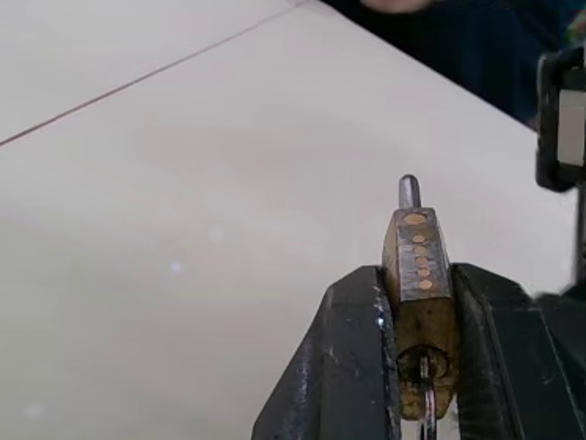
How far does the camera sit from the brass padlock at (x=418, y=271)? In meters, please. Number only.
0.093

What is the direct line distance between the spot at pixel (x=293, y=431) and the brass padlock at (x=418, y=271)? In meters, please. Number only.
0.037

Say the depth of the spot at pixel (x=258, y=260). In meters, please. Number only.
0.296

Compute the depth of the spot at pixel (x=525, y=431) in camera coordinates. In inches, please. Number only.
2.3

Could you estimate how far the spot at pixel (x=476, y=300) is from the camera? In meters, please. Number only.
0.081

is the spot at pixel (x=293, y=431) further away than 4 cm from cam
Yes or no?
yes

